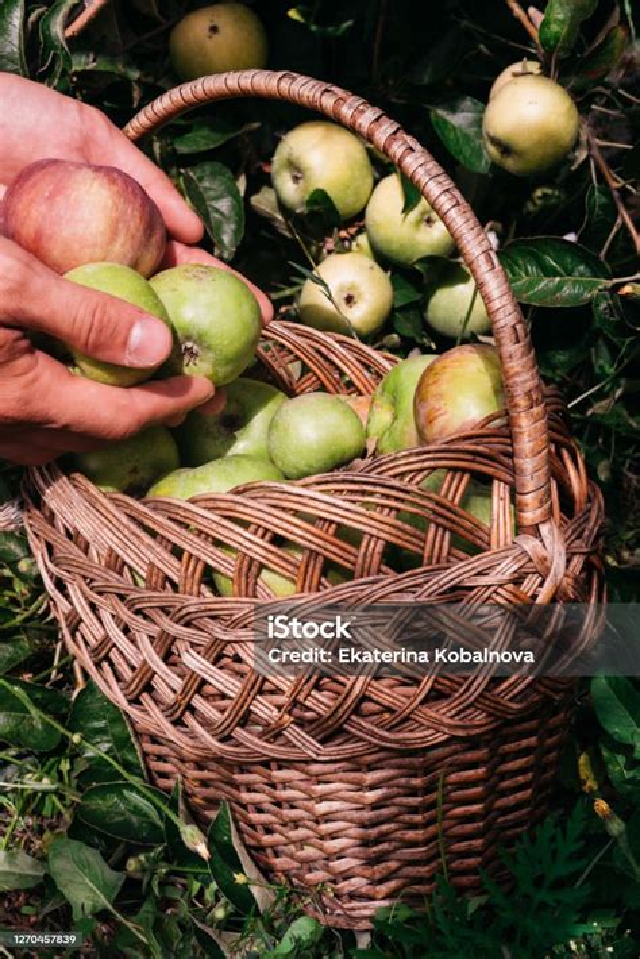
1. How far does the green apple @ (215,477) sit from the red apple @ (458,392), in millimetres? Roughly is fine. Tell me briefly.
Best guess: 126mm.
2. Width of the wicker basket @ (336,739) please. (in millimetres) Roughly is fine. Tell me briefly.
245mm wide.
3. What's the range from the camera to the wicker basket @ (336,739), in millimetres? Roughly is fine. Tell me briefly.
I'd say 622mm.
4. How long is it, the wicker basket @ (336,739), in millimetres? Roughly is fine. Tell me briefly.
Probably 372mm.
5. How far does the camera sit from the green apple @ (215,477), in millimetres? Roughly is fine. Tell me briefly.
I'd estimate 695mm.
